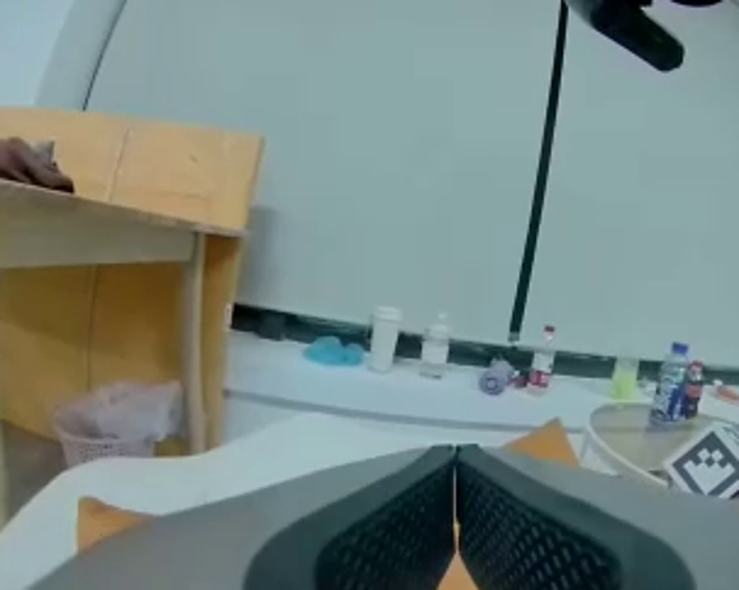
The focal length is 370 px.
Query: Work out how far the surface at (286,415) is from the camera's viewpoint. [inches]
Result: 41.4
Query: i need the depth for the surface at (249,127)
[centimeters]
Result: 119.3
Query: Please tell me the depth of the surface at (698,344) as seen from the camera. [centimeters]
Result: 127.9
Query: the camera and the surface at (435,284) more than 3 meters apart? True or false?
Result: False.
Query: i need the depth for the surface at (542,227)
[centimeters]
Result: 121.7
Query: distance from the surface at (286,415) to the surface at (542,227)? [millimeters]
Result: 1050
